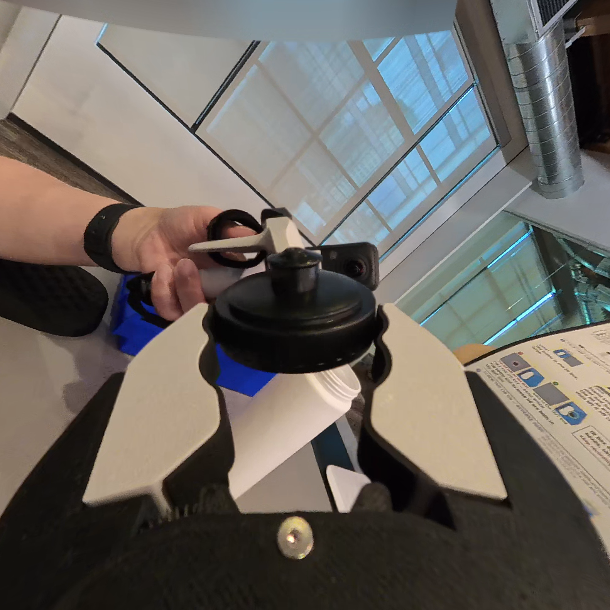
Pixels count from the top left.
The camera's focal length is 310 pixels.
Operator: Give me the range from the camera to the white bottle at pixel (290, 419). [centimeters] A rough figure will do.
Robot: 28 centimeters from the camera.
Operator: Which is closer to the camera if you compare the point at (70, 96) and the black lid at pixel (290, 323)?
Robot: I'd say the black lid at pixel (290, 323).
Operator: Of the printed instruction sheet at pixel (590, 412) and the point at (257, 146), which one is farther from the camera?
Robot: The point at (257, 146), I'd say.
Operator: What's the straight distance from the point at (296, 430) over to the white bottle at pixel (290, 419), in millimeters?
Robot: Straight line: 13 millimeters.
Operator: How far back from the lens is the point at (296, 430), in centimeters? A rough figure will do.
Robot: Around 28 centimeters.
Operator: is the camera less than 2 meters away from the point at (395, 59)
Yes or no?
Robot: No
